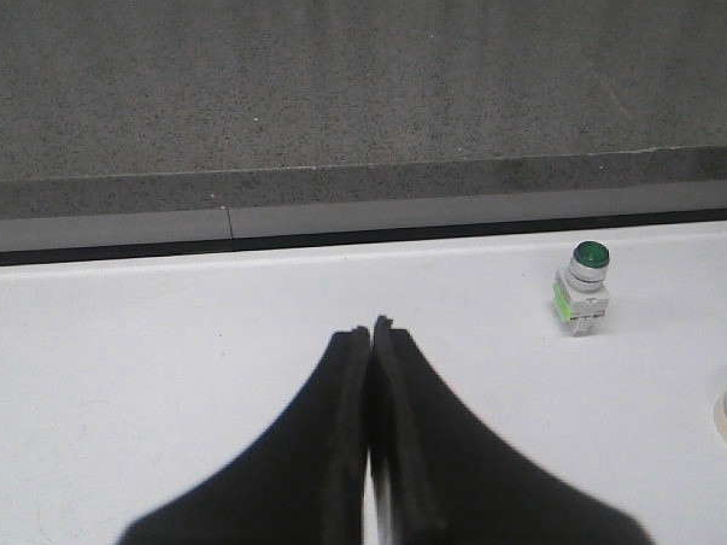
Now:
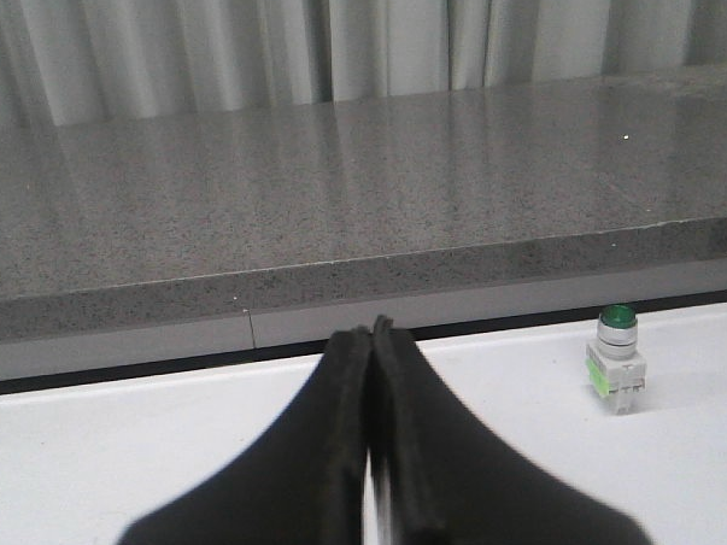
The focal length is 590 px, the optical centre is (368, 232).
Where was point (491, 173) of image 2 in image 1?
[488, 62]
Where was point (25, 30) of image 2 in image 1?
out of view
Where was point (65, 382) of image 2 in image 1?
[42, 260]
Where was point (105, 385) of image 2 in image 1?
[82, 266]
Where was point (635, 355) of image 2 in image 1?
[601, 289]
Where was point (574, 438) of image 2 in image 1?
[531, 357]
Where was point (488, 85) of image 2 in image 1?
out of view
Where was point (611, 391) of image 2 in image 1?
[572, 318]
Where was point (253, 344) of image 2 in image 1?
[231, 234]
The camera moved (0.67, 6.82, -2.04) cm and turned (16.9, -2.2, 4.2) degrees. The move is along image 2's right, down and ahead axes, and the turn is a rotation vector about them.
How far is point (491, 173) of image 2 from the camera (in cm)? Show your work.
In image 1: (488, 62)
Lens distortion: small
Without the rotation = (488, 62) rotated by (-16.9, 2.2, -4.2) degrees = (500, 231)
Shift in y = 231 - 173 = 58 px
Pixels from centre = 231 - 232 = -1 px
Depth = (focal length * move down - pixels from centre * move ahead) / shift = (590 * 6.82 - (-1) * (-2.04)) / 58 = (4023.8 - 2.04) / 58 = 4021.76 / 58 = 69.3 cm
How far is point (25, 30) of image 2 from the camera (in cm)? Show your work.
In image 1: out of view, so can't triangulate
Estimated depth ~ 99.6 cm
